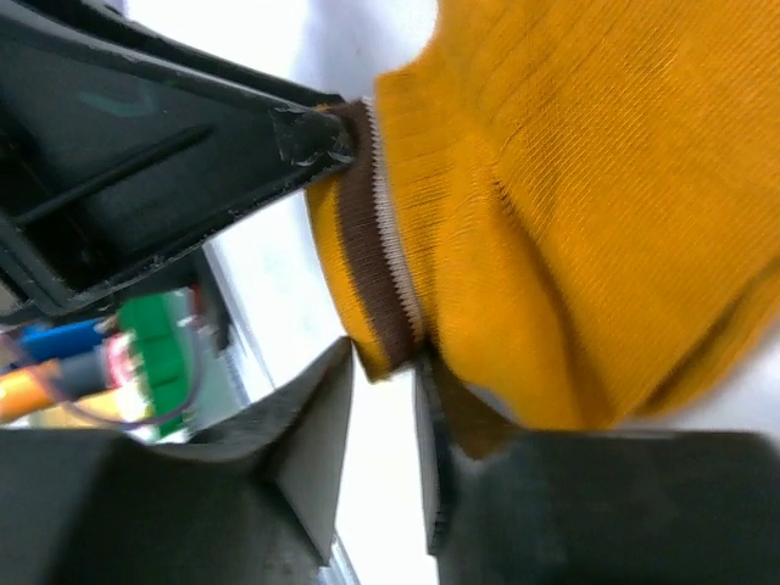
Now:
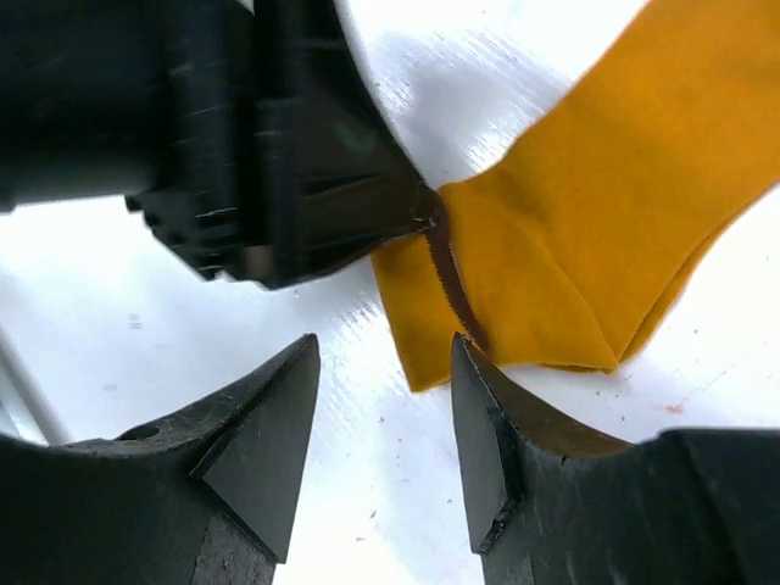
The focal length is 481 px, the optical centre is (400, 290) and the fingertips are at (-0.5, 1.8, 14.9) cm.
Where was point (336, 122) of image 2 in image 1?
[86, 94]
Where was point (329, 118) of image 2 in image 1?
[75, 93]
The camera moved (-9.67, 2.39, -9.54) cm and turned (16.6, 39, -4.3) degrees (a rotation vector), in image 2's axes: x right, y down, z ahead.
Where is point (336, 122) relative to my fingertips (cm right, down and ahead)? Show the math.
Same point in image 1: (86, 94)
Lens distortion: small
Corrected for the turn = (86, 94) rotated by (-16.6, -39, 4.3) degrees = (-804, 21)
Parallax in x = -804 - 336 = -1140 px
Pixels from centre = -804 - 400 = -1204 px
Depth = (focal length · move right - pixels from centre · move ahead) / parallax = (481 · (-9.67) - (-1204) · (-9.54)) / (-1140) = (-4651.27 - 11486.16) / (-1140) = -16137.43 / (-1140) = 14.2 cm
Right of the camera = (x - centre x) · depth / focal length = (336 - 400) · 14.2 / 481 = -1.9 cm
Down from the camera = (y - centre y) · depth / focal length = (122 - 290) · 14.2 / 481 = -5.0 cm
From the fingertips = (right, down, depth) - fingertips = (-1.9, -5.0, 14.2) - (-0.5, 1.8, 14.9) = (-1.4, -6.8, -0.7) cm
Is that point where the fingertips would close? no
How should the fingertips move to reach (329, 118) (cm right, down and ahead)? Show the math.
Same point in image 1: (75, 93)
Lens distortion: small
Corrected for the turn = (75, 93) rotated by (-16.6, -39, 4.3) degrees = (-859, 6)
Parallax in x = -859 - 329 = -1188 px
Pixels from centre = -859 - 400 = -1259 px
Depth = (focal length · move right - pixels from centre · move ahead) / parallax = (481 · (-9.67) - (-1259) · (-9.54)) / (-1188) = (-4651.27 - 12010.86) / (-1188) = -16662.13 / (-1188) = 14.0 cm
Right of the camera = (x - centre x) · depth / focal length = (329 - 400) · 14.0 / 481 = -2.1 cm
Down from the camera = (y - centre y) · depth / focal length = (118 - 290) · 14.0 / 481 = -5.0 cm
From the fingertips = (right, down, depth) - fingertips = (-2.1, -5.0, 14.0) - (-0.5, 1.8, 14.9) = (-1.6, -6.8, -0.9) cm
Is that point where the fingertips would close? no
